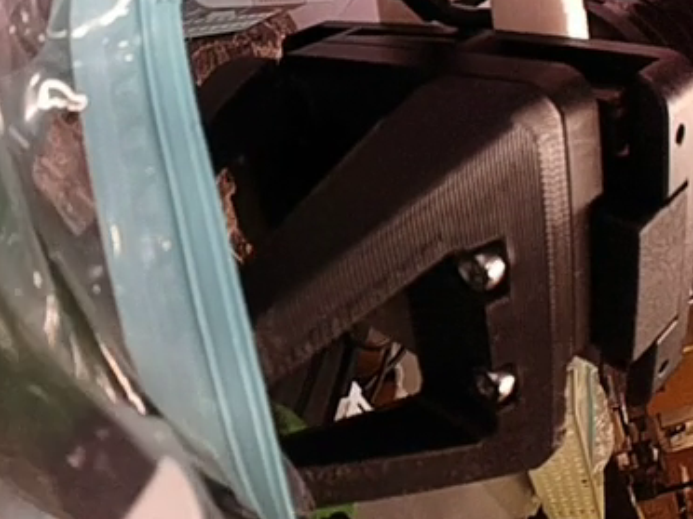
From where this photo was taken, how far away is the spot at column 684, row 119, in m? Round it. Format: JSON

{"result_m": 0.08}

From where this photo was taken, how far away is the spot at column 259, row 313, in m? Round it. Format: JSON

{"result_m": 0.08}

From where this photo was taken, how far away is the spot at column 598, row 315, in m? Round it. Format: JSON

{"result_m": 0.10}

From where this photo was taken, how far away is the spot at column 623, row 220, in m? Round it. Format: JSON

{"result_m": 0.09}

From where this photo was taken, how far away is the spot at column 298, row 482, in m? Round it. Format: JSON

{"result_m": 0.09}

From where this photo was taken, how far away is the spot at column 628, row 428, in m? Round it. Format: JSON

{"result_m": 3.65}

